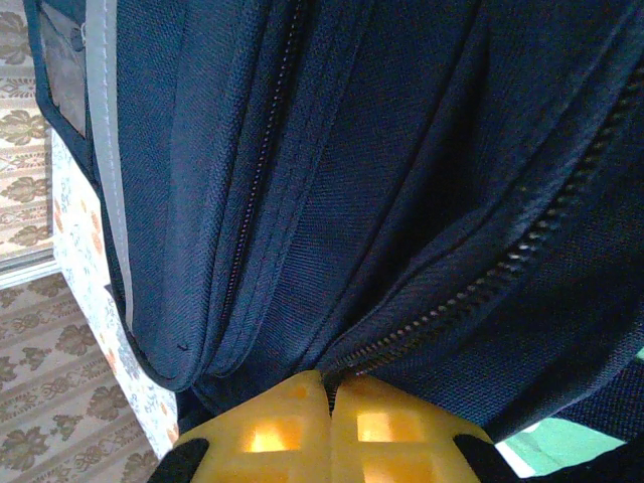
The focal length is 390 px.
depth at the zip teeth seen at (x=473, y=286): 2.5 inches
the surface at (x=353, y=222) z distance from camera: 3.3 inches
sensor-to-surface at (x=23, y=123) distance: 21.7 inches
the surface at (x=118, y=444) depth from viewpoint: 28.3 inches
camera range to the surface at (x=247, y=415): 2.8 inches
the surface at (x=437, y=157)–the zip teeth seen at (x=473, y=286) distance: 1.0 inches
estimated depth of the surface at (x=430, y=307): 2.7 inches
